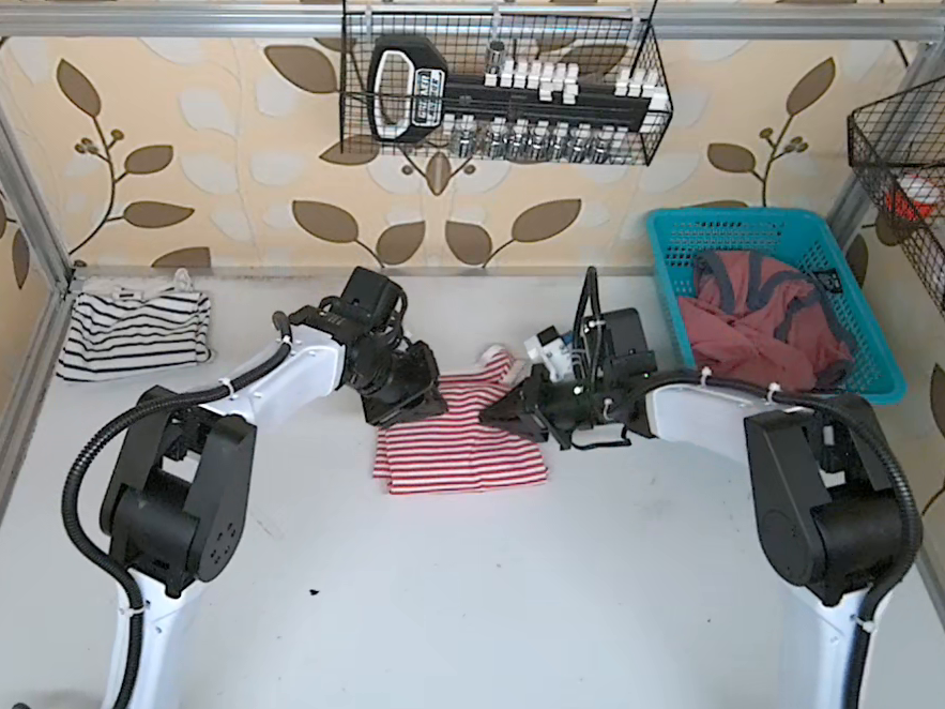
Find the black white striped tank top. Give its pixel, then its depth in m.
(120, 330), 1.122 m
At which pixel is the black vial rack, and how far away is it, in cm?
(523, 109), 84.9 cm
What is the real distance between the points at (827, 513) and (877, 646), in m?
0.127
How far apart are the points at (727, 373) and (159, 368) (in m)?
0.774
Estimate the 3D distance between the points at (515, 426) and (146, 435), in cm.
48.6
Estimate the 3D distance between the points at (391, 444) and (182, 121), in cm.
51.5
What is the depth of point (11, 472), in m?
1.031
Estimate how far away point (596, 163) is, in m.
0.907
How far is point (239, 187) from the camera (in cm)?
114.5
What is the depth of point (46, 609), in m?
0.905
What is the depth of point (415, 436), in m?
0.995
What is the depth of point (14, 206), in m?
1.137
